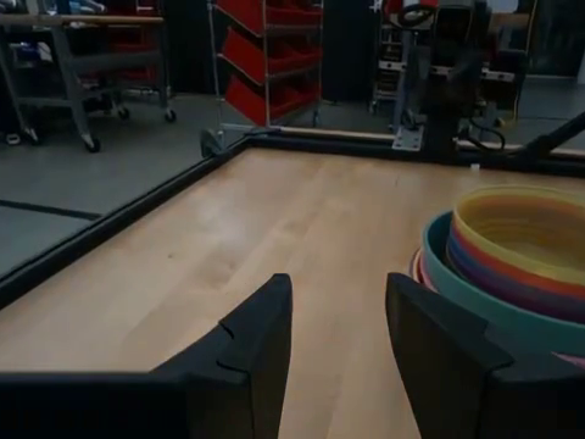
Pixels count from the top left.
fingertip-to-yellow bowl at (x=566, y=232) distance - 25 cm
